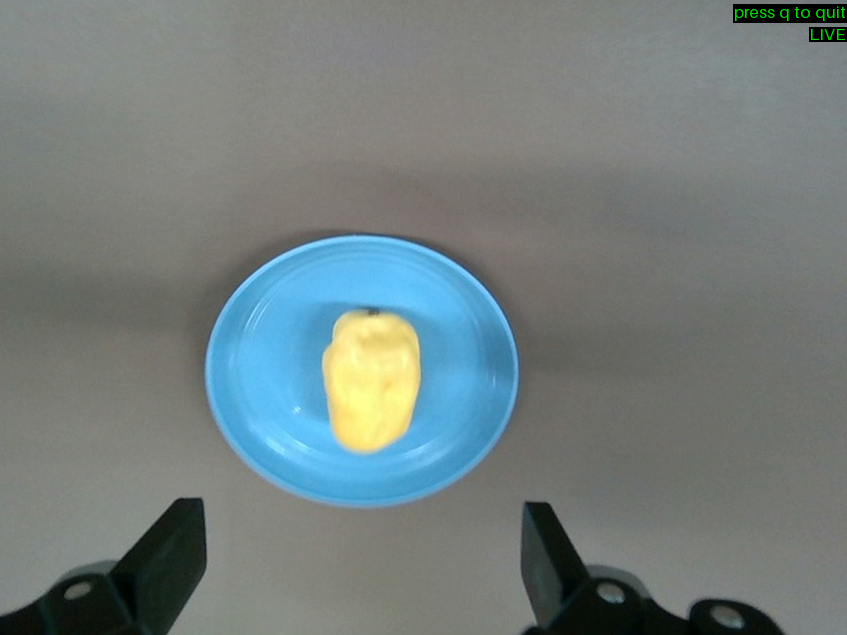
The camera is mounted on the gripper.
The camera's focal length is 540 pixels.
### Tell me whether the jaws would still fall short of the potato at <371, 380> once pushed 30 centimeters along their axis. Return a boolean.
false

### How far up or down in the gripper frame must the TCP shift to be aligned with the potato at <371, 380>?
I'd say 0.7 centimeters up.

